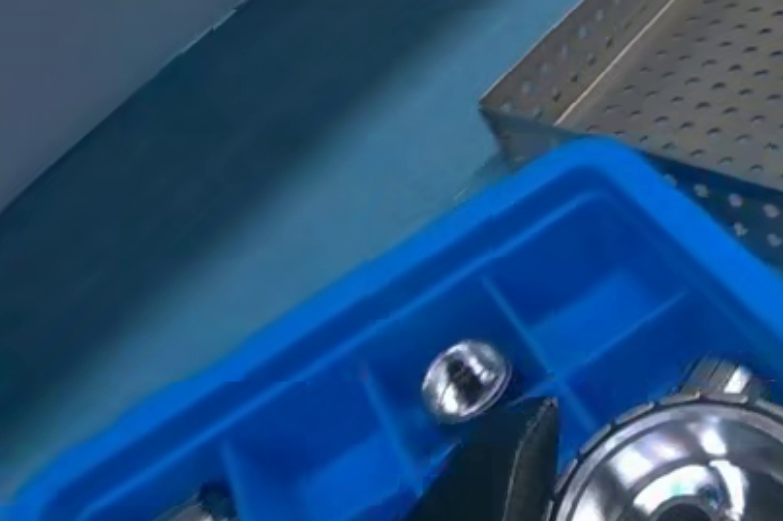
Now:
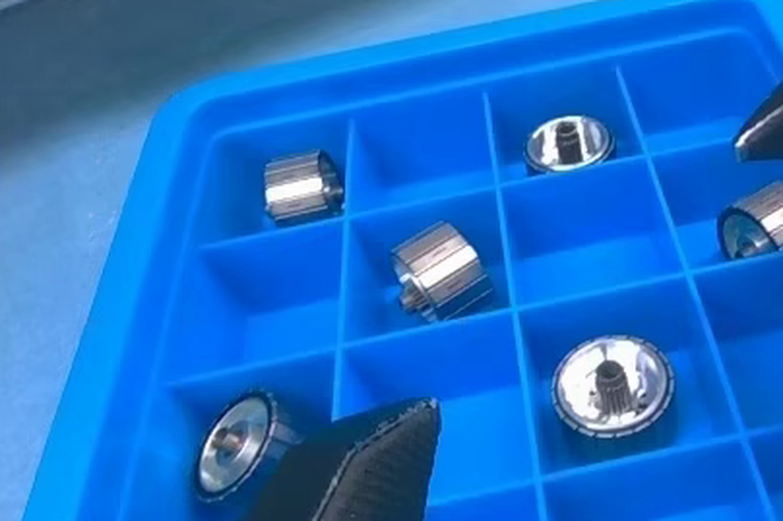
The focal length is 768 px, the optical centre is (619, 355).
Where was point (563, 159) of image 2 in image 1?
[466, 399]
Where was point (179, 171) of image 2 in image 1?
out of view
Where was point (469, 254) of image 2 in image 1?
out of view
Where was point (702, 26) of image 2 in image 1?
[556, 207]
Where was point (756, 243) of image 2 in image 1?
hidden
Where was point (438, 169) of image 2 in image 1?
[337, 449]
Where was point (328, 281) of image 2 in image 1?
out of view
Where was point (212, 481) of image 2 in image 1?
out of view
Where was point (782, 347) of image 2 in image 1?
out of view
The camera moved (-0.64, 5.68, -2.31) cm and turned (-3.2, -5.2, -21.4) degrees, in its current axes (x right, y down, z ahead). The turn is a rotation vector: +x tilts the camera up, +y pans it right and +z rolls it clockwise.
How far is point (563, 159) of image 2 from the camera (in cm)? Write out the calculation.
Same point in image 1: (466, 399)
Lens distortion: small
With the camera's turn undone = (466, 399) rotated by (3.2, 5.2, 21.4) degrees = (538, 311)
Parallax in y = 311 - 159 = 152 px
Pixels from centre = 311 - 355 = -44 px
Depth = (focal length × move down - pixels from centre × move ahead) / parallax = (768 × 5.68 - (-44) × (-2.31)) / 152 = (4362.24 - 101.64) / 152 = 4260.6 / 152 = 28.0 cm
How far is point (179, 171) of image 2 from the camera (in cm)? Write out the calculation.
Same point in image 1: out of view, so can't triangulate
Depth by eye ≈ 25.2 cm
